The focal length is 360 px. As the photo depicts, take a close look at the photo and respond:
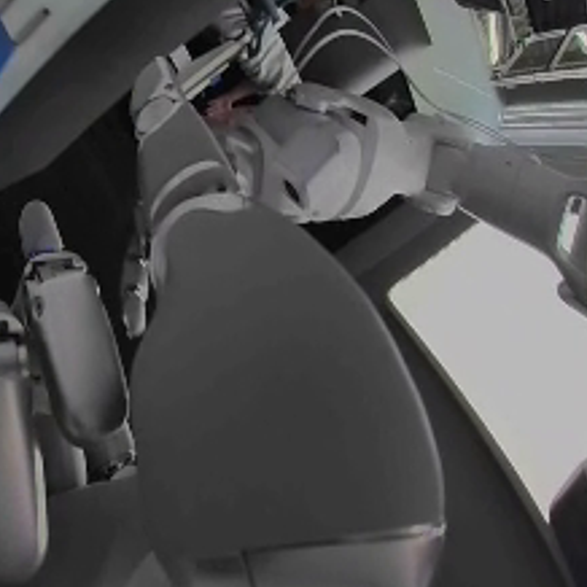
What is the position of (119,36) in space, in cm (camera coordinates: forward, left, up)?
(27.0, 14.5, 19.3)

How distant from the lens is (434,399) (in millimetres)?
1831

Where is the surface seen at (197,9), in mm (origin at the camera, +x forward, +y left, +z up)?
(388, 98, 285)

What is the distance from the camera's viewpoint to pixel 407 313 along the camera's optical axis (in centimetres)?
231.4

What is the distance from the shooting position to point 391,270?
8.718ft

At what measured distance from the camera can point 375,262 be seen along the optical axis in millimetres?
2805

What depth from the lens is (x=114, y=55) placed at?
30.4 centimetres

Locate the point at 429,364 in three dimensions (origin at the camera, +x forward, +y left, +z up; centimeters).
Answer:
(197.5, -74.7, -30.1)

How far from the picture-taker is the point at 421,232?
9.049 feet

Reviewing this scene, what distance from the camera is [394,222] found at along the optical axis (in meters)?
3.021

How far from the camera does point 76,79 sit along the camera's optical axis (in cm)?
27.8

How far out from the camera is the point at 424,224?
2799 mm
